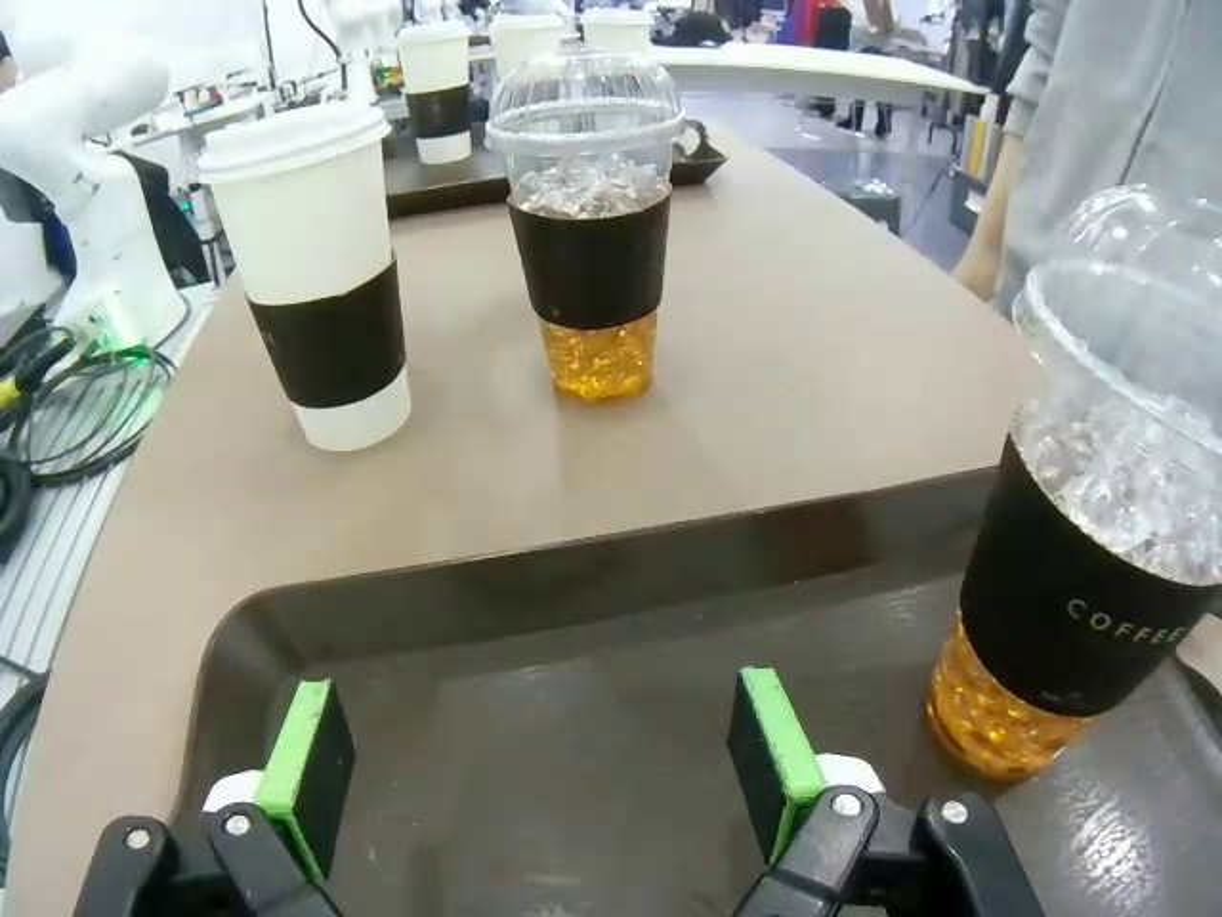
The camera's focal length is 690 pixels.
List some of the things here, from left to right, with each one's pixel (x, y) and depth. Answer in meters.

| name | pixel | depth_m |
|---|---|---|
| white paper cup | [300, 195] | 0.245 |
| dark brown tray | [413, 188] | 0.672 |
| white paper cup | [434, 58] | 0.646 |
| white paper cup | [514, 39] | 0.651 |
| dark brown tray | [539, 732] | 0.216 |
| clear plastic cup | [585, 138] | 0.252 |
| white paper cup | [606, 29] | 0.690 |
| clear plastic cup | [1098, 549] | 0.121 |

